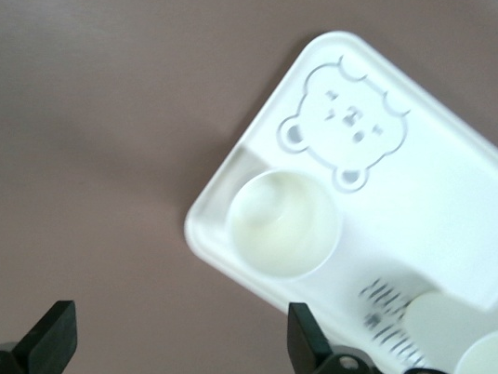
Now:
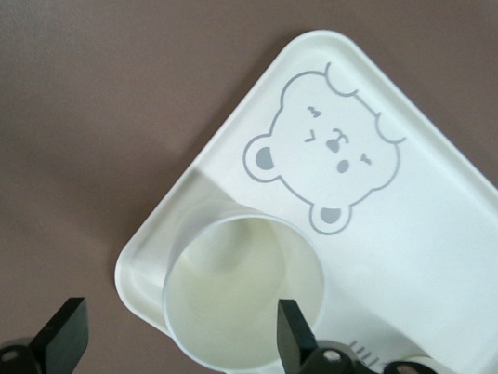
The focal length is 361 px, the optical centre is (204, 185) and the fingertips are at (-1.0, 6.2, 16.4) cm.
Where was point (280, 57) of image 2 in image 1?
[301, 55]
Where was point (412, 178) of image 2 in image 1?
[418, 143]
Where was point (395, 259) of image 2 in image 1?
[407, 210]
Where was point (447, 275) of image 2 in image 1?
[454, 222]
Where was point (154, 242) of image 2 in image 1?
[214, 203]
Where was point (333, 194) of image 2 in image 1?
[351, 160]
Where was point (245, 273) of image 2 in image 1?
[284, 223]
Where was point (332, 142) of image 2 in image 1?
[348, 118]
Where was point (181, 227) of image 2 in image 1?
[233, 191]
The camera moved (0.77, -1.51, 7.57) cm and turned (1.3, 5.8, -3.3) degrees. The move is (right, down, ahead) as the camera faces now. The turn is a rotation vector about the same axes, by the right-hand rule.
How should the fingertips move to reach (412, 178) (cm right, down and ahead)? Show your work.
Same point in image 1: (418, 143)
Lens distortion: small
Corrected for the turn = (418, 143) rotated by (-1.3, -5.8, 3.3) degrees = (373, 164)
Disparity in x = 373 − 412 = -39 px
Pixels from centre = 373 − 204 = 169 px
Depth = (focal length × move right − pixels from centre × move ahead) ÷ disparity = (361 × 0.77 − 169 × 7.57) ÷ (-39) = (277.97 − 1279.33) ÷ (-39) = -1001.36 ÷ (-39) = 25.7 cm
Right of the camera = (x − centre x) × depth ÷ focal length = (412 − 204) × 25.7 ÷ 361 = 14.8 cm
Down from the camera = (y − centre y) × depth ÷ focal length = (178 − 185) × 25.7 ÷ 361 = -0.5 cm
Offset = (right, down, depth) − fingertips = (14.8, -0.5, 25.7) − (-1.0, 6.2, 16.4) = (15.8, -6.7, 9.3) cm
Between the fingers? no
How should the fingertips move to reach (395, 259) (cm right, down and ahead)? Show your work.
Same point in image 1: (407, 210)
Lens distortion: small
Corrected for the turn = (407, 210) rotated by (-1.3, -5.8, 3.3) degrees = (360, 227)
Disparity in x = 360 − 395 = -35 px
Pixels from centre = 360 − 204 = 156 px
Depth = (focal length × move right − pixels from centre × move ahead) ÷ disparity = (361 × 0.77 − 156 × 7.57) ÷ (-35) = (277.97 − 1180.92) ÷ (-35) = -902.95 ÷ (-35) = 25.8 cm
Right of the camera ≈ 13.8 cm
Down from the camera ≈ 5.3 cm
Offset = (right, down, depth) − fingertips = (13.8, 5.3, 25.8) − (-1.0, 6.2, 16.4) = (14.8, -0.9, 9.4) cm
Between the fingers? no
